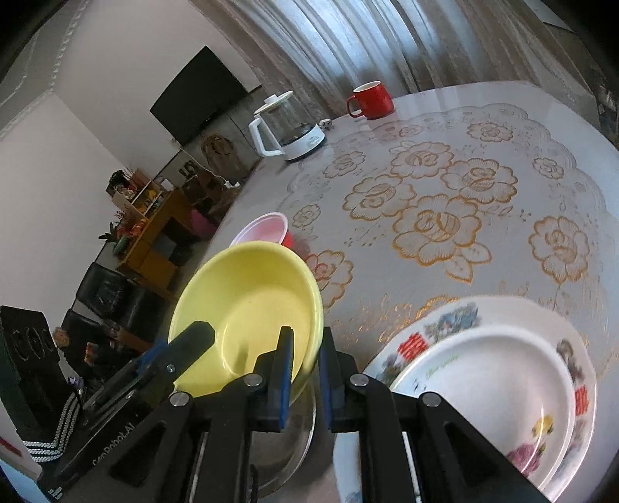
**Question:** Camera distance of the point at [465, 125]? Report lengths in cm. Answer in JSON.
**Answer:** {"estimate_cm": 31.0}

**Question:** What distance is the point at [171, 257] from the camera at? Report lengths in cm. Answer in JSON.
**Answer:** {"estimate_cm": 277.9}

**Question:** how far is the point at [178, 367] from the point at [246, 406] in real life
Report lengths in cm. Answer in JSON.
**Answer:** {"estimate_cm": 7.0}

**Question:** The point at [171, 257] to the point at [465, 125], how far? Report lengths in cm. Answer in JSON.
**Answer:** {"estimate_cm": 320.8}

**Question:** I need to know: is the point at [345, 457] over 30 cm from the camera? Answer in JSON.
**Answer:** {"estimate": false}

